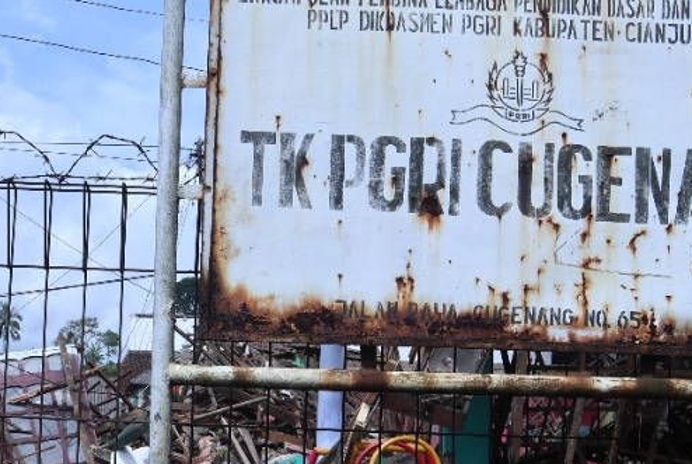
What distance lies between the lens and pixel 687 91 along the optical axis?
4.71 m

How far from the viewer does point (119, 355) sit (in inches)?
187

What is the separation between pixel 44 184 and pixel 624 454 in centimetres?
880

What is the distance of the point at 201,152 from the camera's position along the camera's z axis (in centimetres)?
450

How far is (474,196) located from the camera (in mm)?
4563

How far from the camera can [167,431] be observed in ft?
14.0

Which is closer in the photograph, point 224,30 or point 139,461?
point 224,30

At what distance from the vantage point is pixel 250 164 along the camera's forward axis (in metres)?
4.47

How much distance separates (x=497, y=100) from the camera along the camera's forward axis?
4610mm

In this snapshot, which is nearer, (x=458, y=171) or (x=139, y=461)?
(x=458, y=171)

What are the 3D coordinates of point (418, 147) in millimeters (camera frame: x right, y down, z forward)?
(249, -294, 4576)

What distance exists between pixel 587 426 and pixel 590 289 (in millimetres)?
8597

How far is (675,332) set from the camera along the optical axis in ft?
15.0

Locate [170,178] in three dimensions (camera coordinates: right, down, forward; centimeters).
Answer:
(-61, -19, 439)

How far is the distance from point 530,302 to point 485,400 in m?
6.20

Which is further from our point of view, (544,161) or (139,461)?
(139,461)

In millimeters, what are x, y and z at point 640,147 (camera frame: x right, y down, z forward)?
(1027, -289, 4656)

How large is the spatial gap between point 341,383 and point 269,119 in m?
0.96

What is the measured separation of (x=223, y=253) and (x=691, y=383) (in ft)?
5.56

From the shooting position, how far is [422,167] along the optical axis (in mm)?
4564

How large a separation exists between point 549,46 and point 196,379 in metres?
1.72
